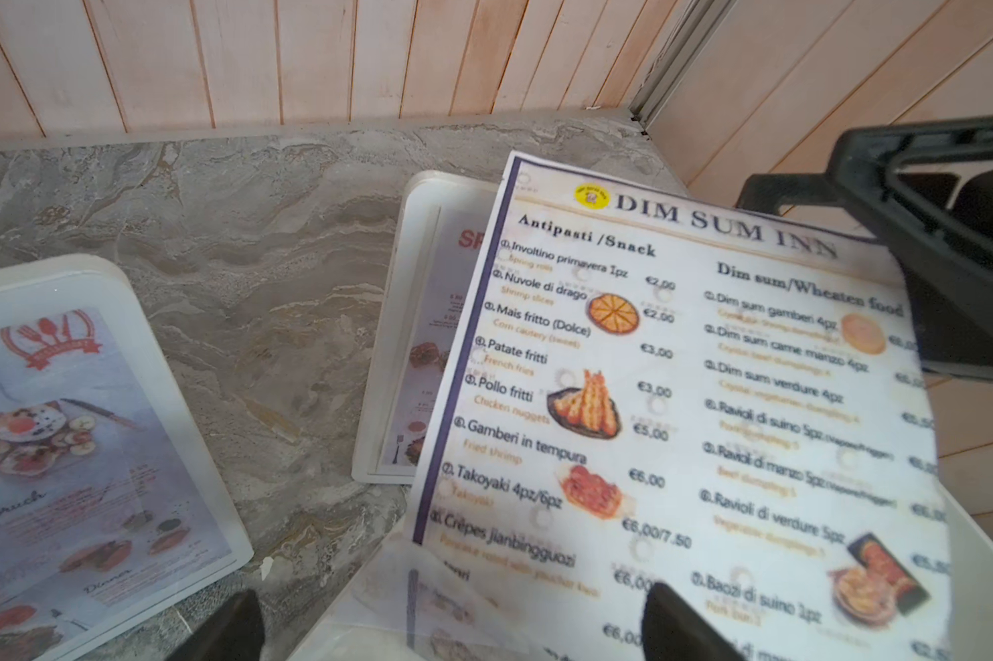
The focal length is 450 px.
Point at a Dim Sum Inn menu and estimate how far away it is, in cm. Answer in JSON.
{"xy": [683, 415], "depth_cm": 13.9}
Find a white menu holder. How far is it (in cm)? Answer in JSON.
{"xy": [446, 209], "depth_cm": 19.0}
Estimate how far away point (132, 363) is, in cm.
14.9
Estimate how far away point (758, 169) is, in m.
0.594
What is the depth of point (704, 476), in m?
0.134
